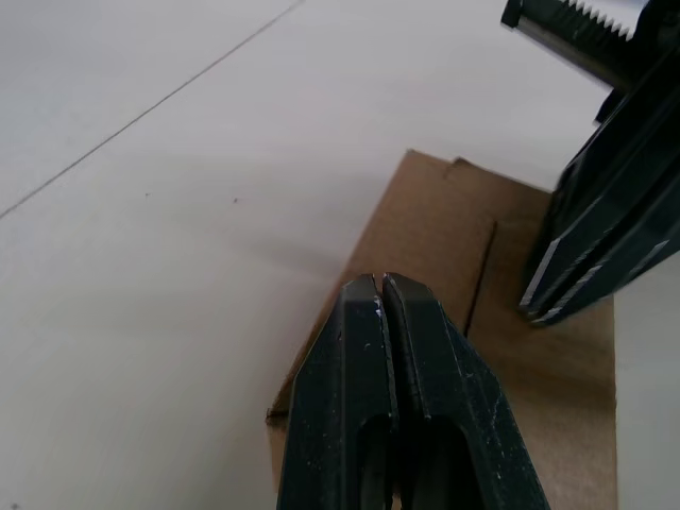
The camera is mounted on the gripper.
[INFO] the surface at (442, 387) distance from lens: 2.4 in.
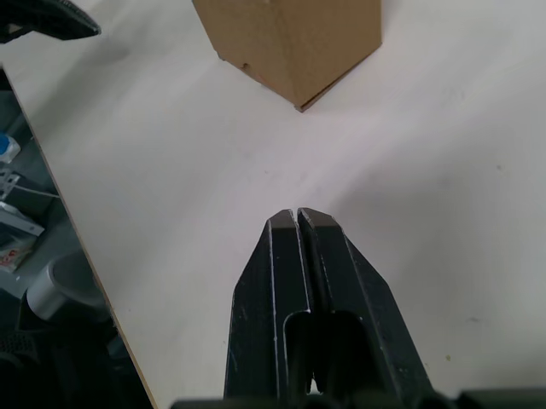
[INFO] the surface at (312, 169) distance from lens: 6.4 in.
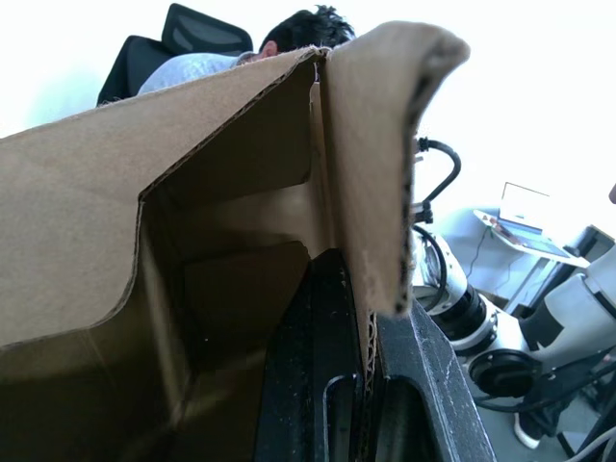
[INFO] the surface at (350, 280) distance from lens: 3.1 in.
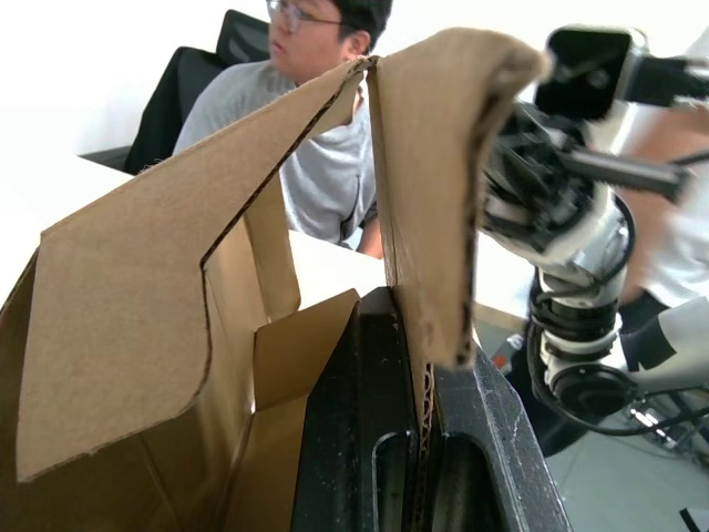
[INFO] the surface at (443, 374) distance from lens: 2.6 in.
